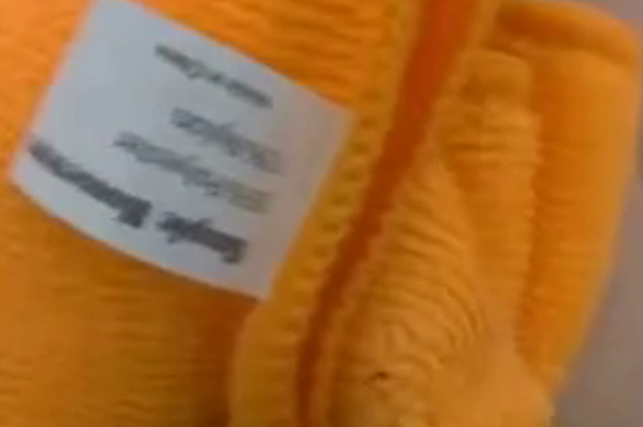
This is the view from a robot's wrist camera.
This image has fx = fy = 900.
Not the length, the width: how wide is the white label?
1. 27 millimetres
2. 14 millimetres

1

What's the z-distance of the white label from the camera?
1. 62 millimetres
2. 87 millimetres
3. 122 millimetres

2

